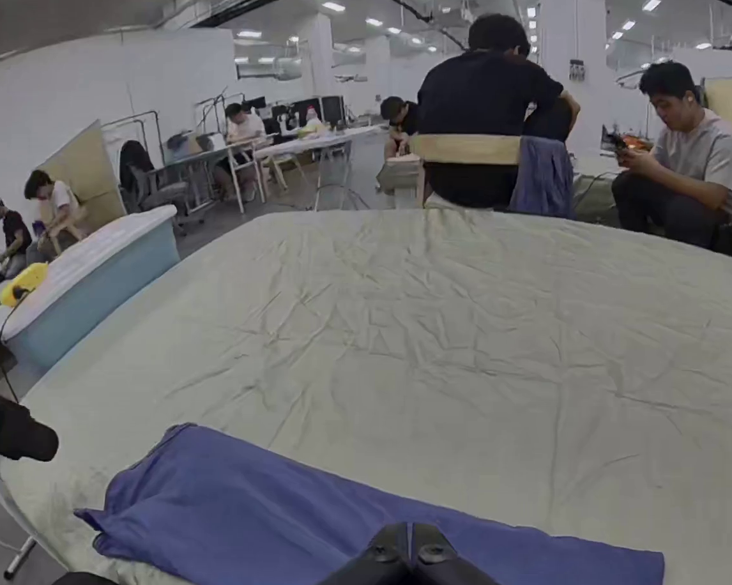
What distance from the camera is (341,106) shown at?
6778 mm

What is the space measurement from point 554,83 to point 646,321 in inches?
37.96

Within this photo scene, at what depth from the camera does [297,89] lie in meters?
7.238

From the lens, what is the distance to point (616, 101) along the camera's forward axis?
4.774 metres

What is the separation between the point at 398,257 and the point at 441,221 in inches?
10.30

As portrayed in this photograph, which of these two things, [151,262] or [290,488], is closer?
[290,488]

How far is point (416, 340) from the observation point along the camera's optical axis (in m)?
0.519

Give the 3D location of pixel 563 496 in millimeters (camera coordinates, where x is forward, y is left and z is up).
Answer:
(267, -186, -187)

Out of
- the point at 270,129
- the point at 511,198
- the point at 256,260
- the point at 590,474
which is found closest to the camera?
the point at 590,474

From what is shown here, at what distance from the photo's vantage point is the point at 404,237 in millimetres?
903

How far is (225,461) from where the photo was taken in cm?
33.0

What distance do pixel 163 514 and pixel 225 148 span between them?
3.719m

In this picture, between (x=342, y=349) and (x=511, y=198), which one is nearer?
(x=342, y=349)

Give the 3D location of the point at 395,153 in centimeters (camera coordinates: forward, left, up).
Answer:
(339.4, -24.6, 135.5)

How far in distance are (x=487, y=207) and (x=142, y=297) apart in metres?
1.112

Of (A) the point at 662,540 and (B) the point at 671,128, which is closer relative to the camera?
(A) the point at 662,540

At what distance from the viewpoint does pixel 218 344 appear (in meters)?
0.594

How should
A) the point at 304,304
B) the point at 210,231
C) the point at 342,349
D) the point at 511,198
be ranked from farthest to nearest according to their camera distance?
the point at 210,231 > the point at 511,198 > the point at 304,304 > the point at 342,349

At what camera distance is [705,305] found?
19.86 inches

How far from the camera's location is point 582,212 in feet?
5.685

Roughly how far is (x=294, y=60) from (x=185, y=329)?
8.257 metres

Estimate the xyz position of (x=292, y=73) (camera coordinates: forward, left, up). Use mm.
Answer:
(7043, 1696, 4805)

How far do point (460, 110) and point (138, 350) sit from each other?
1114mm
